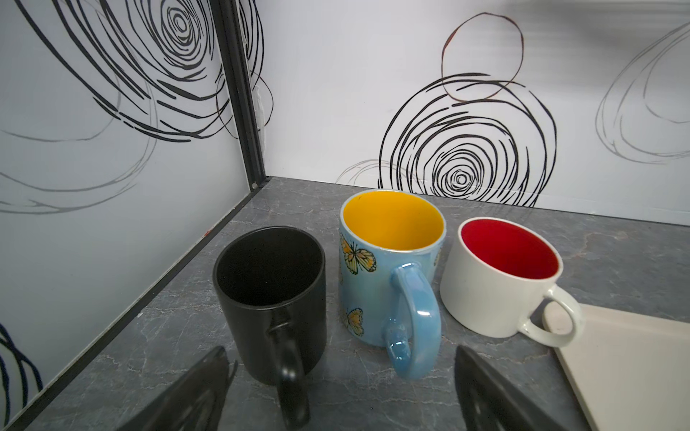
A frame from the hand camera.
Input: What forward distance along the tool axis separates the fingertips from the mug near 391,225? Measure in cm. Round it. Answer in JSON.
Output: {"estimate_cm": 14}
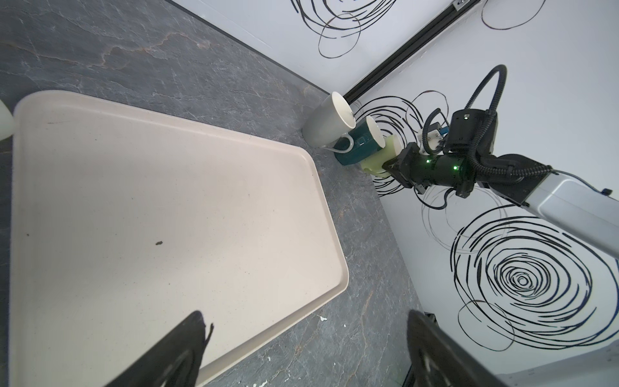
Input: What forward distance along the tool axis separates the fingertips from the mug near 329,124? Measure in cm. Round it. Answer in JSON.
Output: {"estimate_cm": 39}
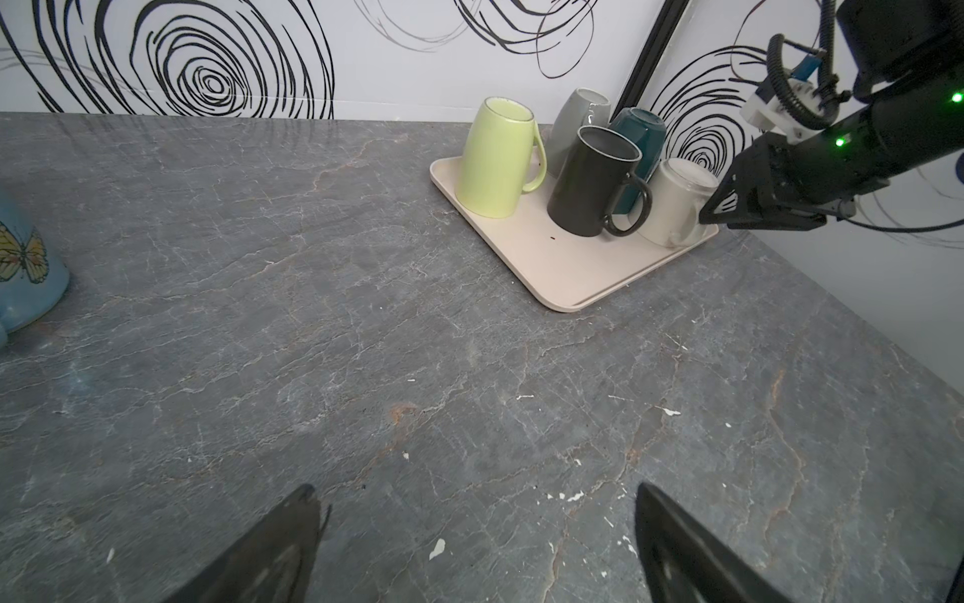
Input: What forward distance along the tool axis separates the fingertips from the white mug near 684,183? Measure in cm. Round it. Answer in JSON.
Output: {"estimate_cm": 36}
